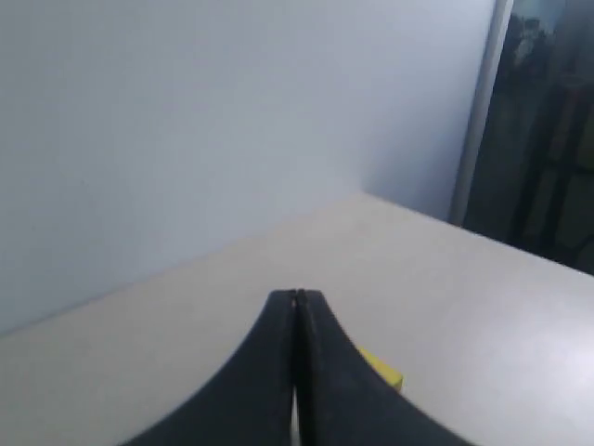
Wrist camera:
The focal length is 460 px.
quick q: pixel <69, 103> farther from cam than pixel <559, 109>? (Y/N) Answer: N
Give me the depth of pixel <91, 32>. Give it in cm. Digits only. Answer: 51.5
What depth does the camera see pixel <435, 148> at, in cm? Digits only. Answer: 114.0
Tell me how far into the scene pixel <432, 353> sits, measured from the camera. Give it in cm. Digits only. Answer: 56.2
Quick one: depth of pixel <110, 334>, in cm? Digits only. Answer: 57.7
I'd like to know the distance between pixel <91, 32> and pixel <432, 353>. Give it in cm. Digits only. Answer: 54.6
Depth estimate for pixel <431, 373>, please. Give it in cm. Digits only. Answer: 53.0
